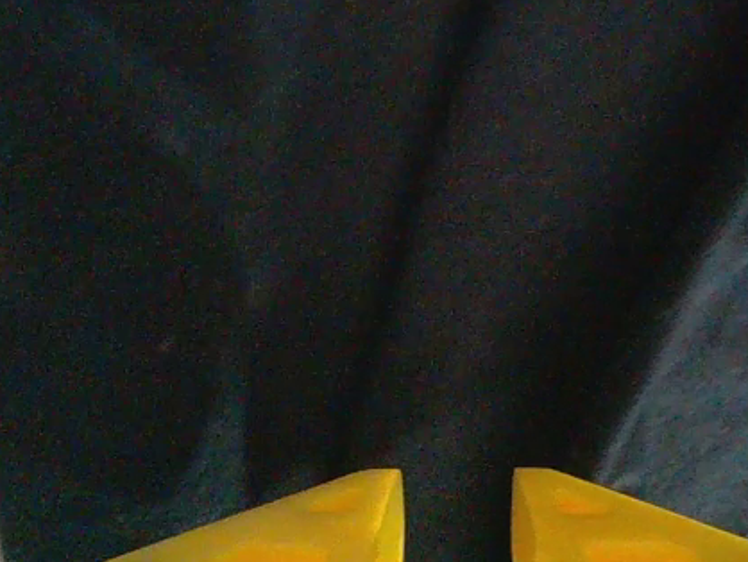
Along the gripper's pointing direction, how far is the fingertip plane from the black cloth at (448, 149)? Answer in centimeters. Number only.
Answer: 2.0
